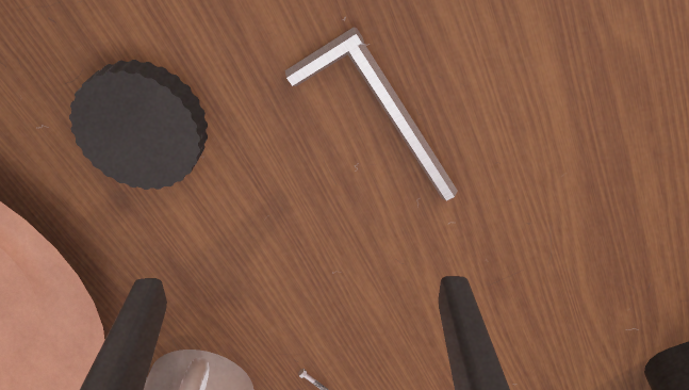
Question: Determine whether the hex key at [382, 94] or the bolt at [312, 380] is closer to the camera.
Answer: The hex key

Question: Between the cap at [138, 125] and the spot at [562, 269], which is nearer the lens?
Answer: The cap at [138, 125]

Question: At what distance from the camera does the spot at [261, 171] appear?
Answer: 258 millimetres

